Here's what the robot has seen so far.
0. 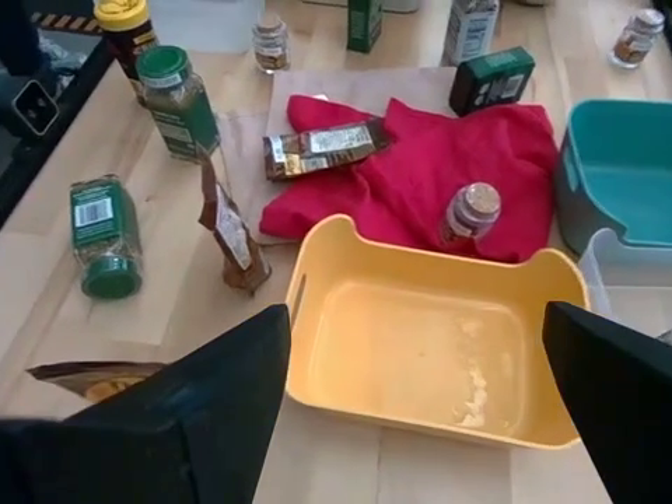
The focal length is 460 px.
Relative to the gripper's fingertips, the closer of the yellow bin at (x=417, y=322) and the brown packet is the yellow bin.
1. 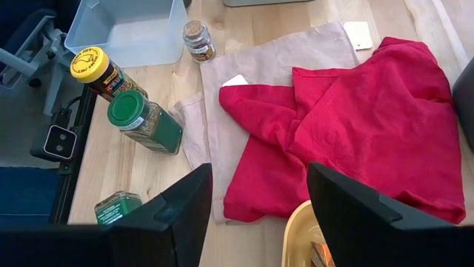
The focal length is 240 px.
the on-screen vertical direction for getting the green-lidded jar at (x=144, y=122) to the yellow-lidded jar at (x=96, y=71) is up
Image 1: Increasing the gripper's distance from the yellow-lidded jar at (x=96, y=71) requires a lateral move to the right.
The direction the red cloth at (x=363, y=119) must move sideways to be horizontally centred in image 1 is left.
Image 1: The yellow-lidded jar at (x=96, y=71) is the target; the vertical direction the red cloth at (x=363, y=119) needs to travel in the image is up.
